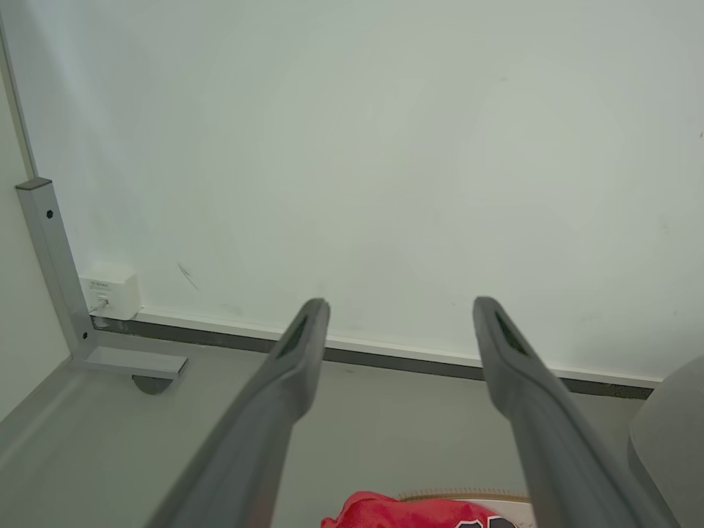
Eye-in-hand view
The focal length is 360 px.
How do the clothing at (392, 509) and the point at (239, 259) compare, which is closer to the camera? Answer in a sentence.
Between the clothing at (392, 509) and the point at (239, 259), the one more in the foreground is the clothing at (392, 509).
What is the depth value of the point at (293, 112) in centimetres? Answer in a sentence.
From where the picture was taken, the point at (293, 112) is about 59.4 cm away.
At what distance from the camera does the point at (4, 491) appear in centimetres? Answer in a sentence.
Along the camera's viewing axis, the point at (4, 491) is 52.0 cm out.
So how far is the point at (424, 231) from the clothing at (392, 509) in centimetres? Answer in a sentence.
distance from the point at (424, 231) to the clothing at (392, 509) is roughly 44.6 cm
Which sits in front relative to the camera, the point at (628, 317) or the point at (573, 63)? Answer in a sentence.
Weighing the point at (628, 317) against the point at (573, 63) for camera distance, the nearer is the point at (573, 63).
Estimate depth: the point at (424, 231). [centimetres] Answer in a sentence.
Measured from the camera, the point at (424, 231) is 65.8 cm away.
